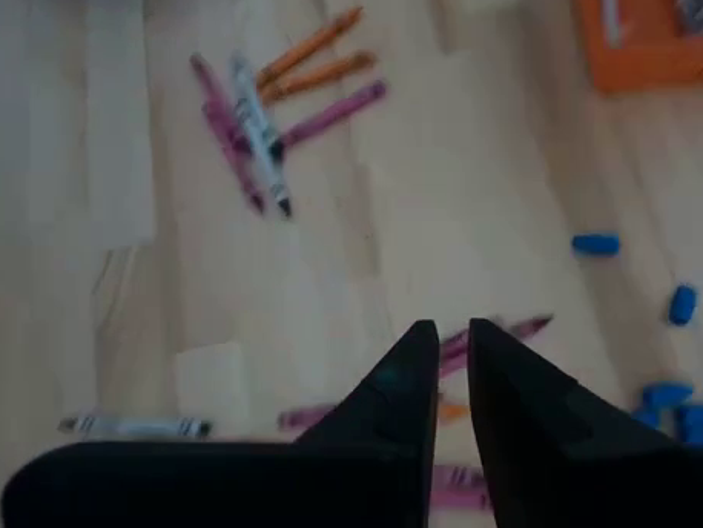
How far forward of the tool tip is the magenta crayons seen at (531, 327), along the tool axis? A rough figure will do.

15 centimeters.

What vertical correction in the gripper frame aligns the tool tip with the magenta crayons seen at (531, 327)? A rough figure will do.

Down by 8 centimeters.

